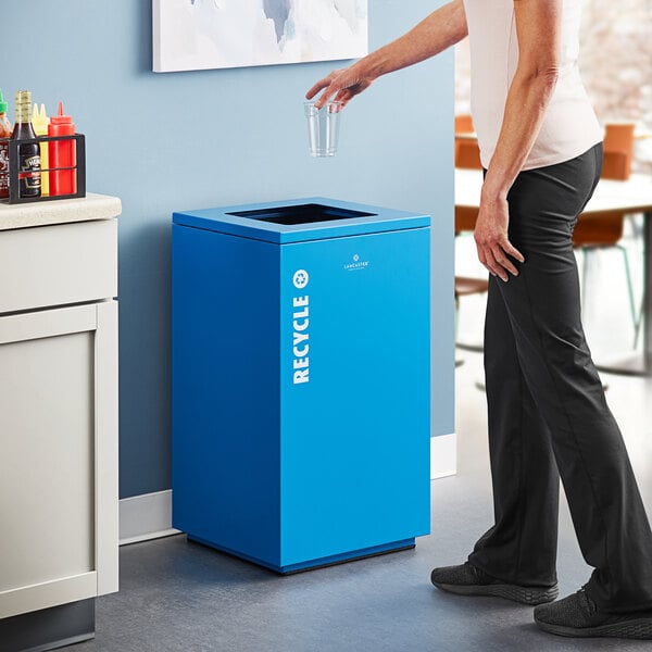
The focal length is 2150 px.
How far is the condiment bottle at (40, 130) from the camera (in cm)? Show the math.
Edges: (41, 103), (41, 197)
True size ≈ 19.7 cm
Size in the image = 197 - 103 = 94 px
Depth = focal length * true size / size in the image = 2150 * 19.7 / 94 = 450.6 cm
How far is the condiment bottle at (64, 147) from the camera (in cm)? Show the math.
Edges: (61, 102), (63, 196)
True size ≈ 19.7 cm
Size in the image = sqrt((63 - 61)^2 + (196 - 102)^2) = 94 px
Depth = focal length * true size / size in the image = 2150 * 19.7 / 94 = 450.6 cm
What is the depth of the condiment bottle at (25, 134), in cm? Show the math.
Edges: (19, 90), (31, 198)
True size ≈ 22.2 cm
Size in the image = sqrt((31 - 19)^2 + (198 - 90)^2) = 109 px
Depth = focal length * true size / size in the image = 2150 * 22.2 / 109 = 437.9 cm
